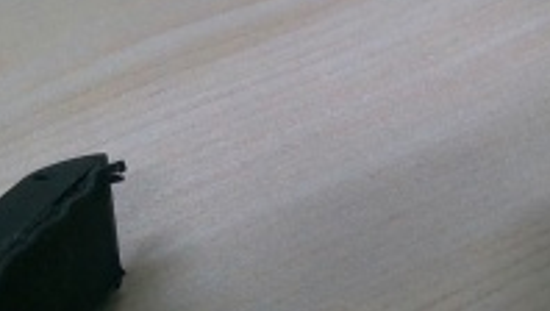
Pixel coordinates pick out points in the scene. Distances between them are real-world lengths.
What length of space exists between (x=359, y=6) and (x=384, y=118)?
0.028 meters

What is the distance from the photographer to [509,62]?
11.9cm

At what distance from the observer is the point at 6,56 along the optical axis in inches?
5.00

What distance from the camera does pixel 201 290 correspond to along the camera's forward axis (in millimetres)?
101

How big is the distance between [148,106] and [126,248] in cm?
2.9

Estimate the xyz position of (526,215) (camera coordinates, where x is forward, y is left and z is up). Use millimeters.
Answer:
(104, -45, -11)

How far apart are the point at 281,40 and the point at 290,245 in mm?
45

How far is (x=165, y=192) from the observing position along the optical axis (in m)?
0.110

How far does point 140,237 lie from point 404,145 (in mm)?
51

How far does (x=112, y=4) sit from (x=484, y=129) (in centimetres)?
8.2

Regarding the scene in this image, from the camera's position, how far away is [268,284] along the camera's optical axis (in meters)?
0.101

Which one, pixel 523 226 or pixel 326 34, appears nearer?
pixel 523 226

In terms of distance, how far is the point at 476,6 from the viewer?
0.415 feet

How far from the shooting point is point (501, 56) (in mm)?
120

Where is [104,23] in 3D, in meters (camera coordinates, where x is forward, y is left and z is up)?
(0.130, 0.036, 0.028)

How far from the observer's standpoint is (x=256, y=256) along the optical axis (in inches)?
4.07

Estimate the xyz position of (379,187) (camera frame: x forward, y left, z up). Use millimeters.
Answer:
(108, -19, -6)

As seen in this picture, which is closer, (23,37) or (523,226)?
(523,226)

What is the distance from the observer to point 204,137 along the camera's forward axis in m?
0.115
